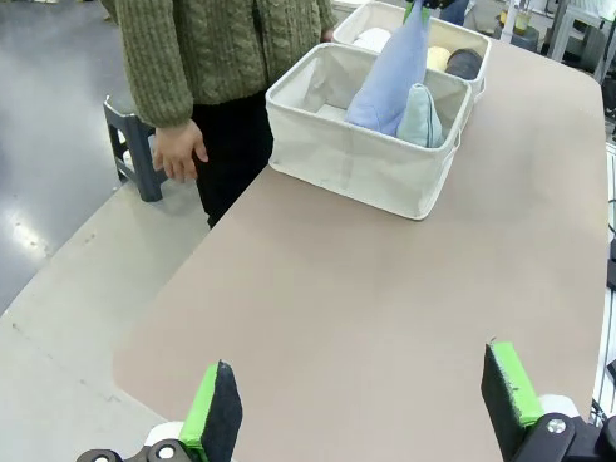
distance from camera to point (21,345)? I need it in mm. 1434 millimeters
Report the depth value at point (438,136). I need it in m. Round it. 0.63 meters
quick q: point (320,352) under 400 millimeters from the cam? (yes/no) no
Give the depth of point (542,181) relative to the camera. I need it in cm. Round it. 76 centimeters
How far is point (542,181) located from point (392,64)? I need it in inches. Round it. 15 inches
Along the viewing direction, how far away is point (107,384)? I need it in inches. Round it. 54 inches
